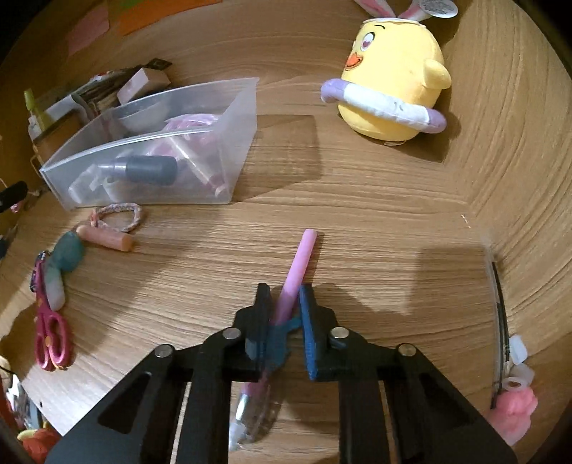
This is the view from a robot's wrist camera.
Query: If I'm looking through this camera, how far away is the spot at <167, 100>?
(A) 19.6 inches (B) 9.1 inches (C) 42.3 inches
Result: B
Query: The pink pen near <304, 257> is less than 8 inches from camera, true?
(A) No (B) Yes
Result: B
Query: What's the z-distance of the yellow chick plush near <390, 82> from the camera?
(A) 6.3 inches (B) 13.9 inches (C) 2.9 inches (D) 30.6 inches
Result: A
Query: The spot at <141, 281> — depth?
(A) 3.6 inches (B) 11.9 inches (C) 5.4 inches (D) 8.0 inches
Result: C
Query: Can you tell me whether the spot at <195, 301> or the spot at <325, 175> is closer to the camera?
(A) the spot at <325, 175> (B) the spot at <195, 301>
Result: B
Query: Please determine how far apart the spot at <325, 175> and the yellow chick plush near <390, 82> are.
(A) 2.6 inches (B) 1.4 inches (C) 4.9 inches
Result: C
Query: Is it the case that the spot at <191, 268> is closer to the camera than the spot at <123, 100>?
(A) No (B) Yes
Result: B
